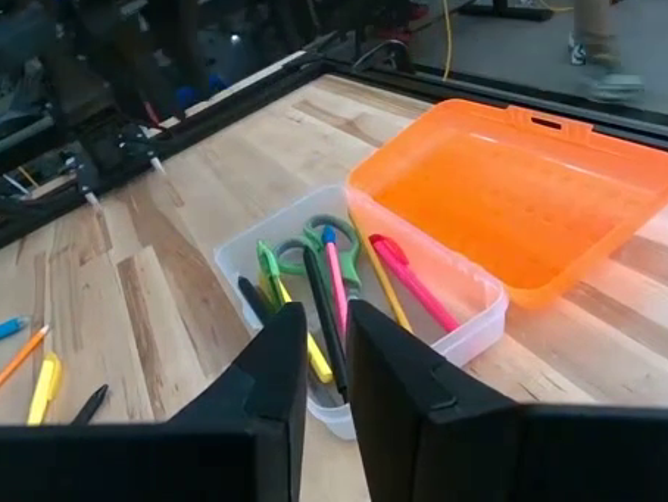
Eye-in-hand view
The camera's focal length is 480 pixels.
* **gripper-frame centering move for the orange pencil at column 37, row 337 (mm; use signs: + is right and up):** (-246, -199)
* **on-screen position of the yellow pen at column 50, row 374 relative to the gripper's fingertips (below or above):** below
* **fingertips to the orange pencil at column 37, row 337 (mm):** 439
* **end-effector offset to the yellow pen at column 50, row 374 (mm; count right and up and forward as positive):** (-205, -196, +243)
